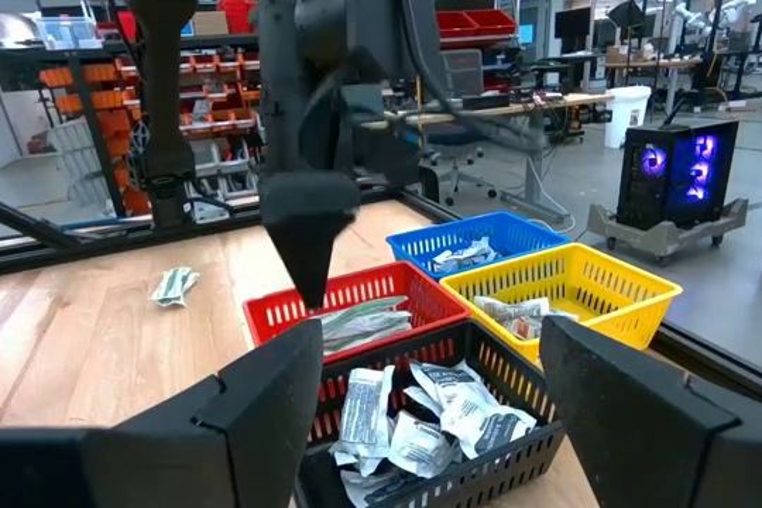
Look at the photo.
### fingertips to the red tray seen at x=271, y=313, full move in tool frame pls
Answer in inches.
Measured from the fingertips in the gripper's frame, the red tray seen at x=271, y=313 lies 4.2 inches to the left, 4.8 inches down and 9.7 inches forward.

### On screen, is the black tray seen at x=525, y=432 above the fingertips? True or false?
False.

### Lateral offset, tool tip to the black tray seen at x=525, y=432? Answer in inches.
To line the gripper up with the black tray seen at x=525, y=432, it needs to move 2.7 inches to the right.

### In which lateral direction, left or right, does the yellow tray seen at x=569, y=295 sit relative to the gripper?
From the hand's current position, the yellow tray seen at x=569, y=295 is to the right.

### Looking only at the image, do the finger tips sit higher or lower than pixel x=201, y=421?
In the image, the finger tips appear higher than pixel x=201, y=421.

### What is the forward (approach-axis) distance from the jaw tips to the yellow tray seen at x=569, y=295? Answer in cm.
Projected onto the approach axis, the distance from the fingertips to the yellow tray seen at x=569, y=295 comes to 29.7 centimetres.

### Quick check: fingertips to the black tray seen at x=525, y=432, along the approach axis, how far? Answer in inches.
Along where the gripper points, the separation between its tips and the black tray seen at x=525, y=432 is 4.4 inches.

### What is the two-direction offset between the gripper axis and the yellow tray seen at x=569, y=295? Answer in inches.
Aligning the claw with the yellow tray seen at x=569, y=295 in the gripper's frame takes 6.4 inches to the right and 5.1 inches down.

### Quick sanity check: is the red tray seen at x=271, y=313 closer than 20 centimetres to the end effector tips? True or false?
False.

